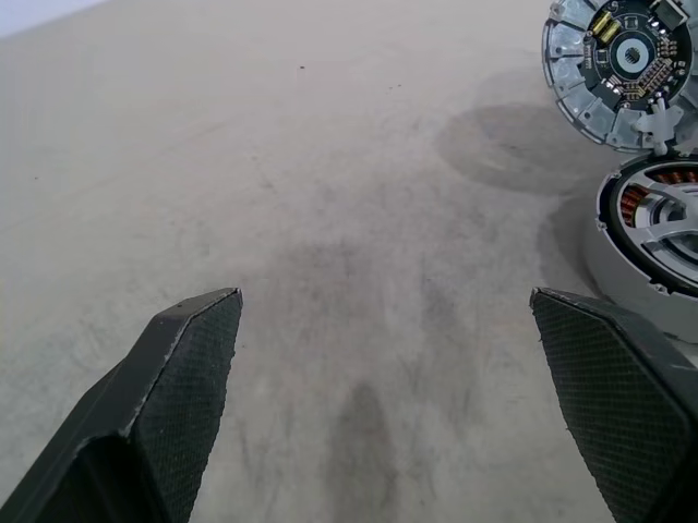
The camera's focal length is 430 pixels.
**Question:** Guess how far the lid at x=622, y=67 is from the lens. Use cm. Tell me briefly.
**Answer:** The lid at x=622, y=67 lies at roughly 19.2 cm from the camera.

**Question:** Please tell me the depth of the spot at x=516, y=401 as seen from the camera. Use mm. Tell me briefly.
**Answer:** Along the camera's viewing axis, the spot at x=516, y=401 is 158 mm out.

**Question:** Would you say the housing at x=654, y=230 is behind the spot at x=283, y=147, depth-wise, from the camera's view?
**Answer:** No

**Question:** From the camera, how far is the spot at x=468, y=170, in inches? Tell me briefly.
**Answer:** The spot at x=468, y=170 lies at roughly 9.4 in from the camera.

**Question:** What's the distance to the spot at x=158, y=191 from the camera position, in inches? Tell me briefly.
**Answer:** From the lens, the spot at x=158, y=191 is about 10.6 in away.

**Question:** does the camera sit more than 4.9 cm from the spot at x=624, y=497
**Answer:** Yes

